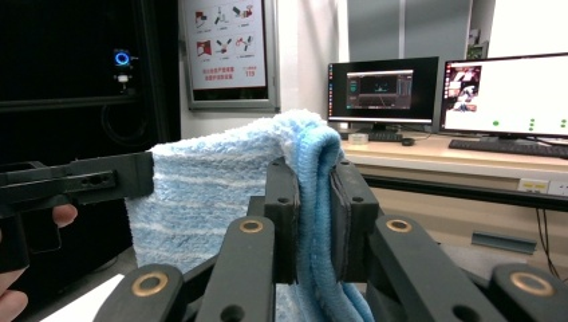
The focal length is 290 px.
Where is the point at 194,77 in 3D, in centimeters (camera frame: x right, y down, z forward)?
(-52.7, -49.7, 173.0)

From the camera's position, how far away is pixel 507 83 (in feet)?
4.365

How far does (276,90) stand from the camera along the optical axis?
4.942 ft

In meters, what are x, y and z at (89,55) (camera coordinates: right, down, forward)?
(-0.919, -0.496, 1.366)

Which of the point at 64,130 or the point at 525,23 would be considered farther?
the point at 525,23

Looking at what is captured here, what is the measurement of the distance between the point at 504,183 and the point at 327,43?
118.1 centimetres

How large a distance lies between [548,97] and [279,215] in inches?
66.29

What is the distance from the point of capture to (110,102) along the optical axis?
4.699 ft

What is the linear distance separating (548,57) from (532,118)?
0.262 meters

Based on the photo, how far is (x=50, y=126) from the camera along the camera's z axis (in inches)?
49.99

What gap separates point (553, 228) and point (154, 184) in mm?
1483

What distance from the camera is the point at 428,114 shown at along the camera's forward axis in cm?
158.0

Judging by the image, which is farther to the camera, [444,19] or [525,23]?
[525,23]

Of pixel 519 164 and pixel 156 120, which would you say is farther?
pixel 156 120

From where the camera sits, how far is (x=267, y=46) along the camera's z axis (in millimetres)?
1468

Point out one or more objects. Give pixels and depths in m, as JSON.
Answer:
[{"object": "towel", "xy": [200, 181], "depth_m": 0.145}]

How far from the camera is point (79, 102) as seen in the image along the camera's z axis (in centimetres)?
130.6

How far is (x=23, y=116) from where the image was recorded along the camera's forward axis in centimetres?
118.1
